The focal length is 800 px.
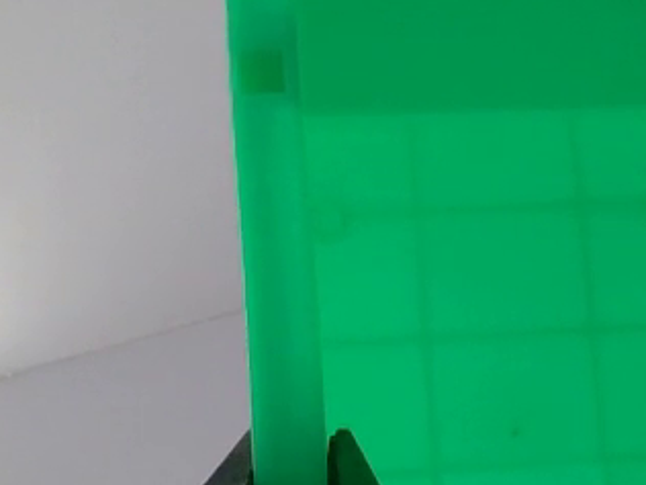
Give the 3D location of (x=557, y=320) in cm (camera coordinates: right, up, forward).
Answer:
(6.2, -2.1, 21.0)

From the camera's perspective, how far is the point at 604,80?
8.11 inches

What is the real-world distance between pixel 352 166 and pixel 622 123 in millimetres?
75

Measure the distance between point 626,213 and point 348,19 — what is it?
0.097m

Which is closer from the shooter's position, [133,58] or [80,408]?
[133,58]

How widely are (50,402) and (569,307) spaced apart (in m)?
0.660

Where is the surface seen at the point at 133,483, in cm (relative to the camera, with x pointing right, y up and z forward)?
(-17.6, -22.5, 72.6)

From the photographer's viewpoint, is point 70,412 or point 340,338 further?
point 70,412

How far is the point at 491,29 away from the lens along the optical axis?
180mm

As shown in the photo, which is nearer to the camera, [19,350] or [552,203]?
[552,203]

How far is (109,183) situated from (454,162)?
0.486 m

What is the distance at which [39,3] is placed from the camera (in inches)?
20.74

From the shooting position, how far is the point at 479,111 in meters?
0.216

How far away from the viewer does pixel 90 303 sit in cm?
76.4

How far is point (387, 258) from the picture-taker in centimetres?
20.8

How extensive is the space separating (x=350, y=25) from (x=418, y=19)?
0.56 inches

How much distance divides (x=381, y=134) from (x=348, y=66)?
2.8 centimetres

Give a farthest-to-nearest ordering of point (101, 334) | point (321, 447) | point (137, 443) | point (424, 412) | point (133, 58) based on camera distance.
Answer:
point (101, 334), point (137, 443), point (133, 58), point (424, 412), point (321, 447)

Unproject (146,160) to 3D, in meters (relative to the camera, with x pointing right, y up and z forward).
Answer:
(-0.140, 0.063, 0.650)

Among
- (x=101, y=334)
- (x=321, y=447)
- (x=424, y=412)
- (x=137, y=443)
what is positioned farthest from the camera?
(x=101, y=334)

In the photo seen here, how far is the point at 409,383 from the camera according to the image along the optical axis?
0.203 m

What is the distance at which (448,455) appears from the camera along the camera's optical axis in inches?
7.91

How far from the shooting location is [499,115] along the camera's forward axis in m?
0.217
